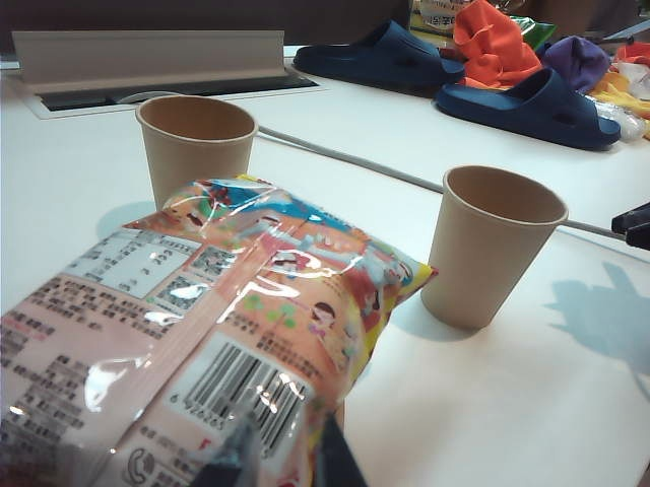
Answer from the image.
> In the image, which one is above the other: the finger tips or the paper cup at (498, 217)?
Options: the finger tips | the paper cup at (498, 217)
the paper cup at (498, 217)
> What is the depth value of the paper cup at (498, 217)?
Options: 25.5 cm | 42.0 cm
25.5 cm
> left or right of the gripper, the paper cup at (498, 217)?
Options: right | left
right
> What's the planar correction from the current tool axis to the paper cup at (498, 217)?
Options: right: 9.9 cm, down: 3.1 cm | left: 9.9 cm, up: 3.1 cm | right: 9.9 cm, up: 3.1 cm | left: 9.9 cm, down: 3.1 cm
right: 9.9 cm, down: 3.1 cm
